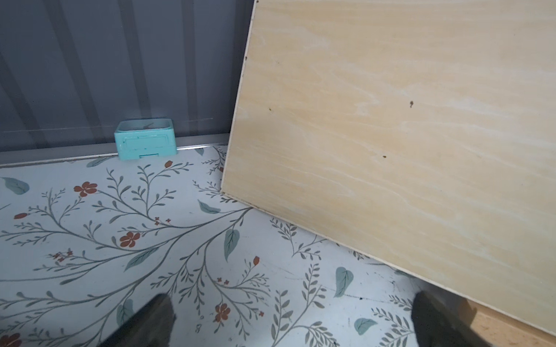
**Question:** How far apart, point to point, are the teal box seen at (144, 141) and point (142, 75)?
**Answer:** 7.2 centimetres

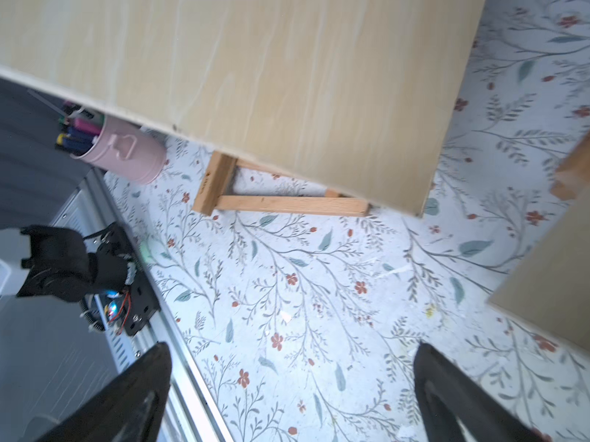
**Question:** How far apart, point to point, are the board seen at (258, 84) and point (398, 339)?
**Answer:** 26.6 centimetres

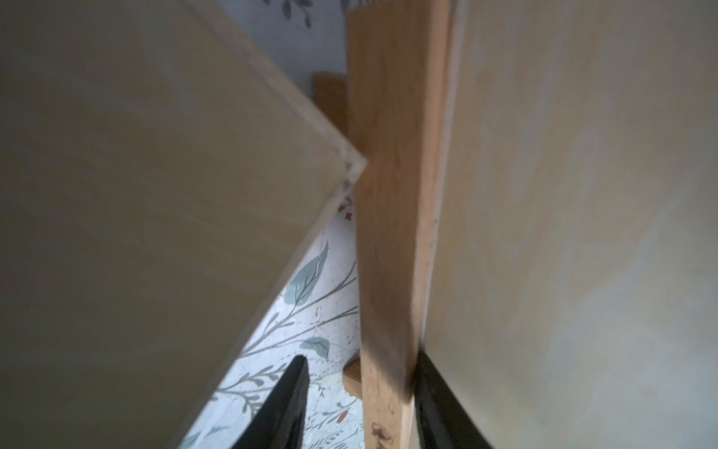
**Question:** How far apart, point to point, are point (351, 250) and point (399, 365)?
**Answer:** 5.8 centimetres

